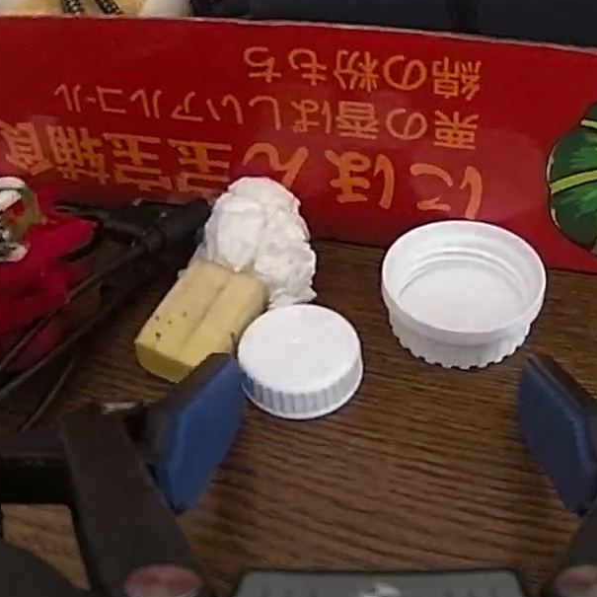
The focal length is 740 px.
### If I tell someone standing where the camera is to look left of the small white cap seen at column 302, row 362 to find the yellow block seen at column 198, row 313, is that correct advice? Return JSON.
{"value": "yes"}

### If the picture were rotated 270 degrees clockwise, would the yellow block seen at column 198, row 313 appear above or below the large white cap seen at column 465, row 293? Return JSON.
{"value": "below"}

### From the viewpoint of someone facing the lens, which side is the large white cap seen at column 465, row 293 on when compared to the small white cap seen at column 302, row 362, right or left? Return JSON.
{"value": "left"}

